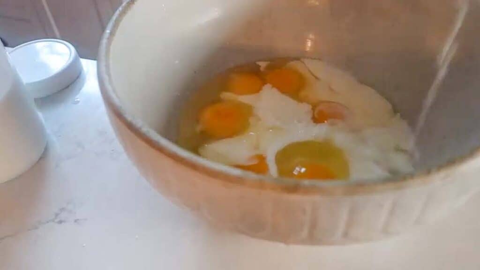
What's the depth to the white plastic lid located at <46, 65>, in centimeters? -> 82.3 cm
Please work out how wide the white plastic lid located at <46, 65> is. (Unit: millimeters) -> 67 mm
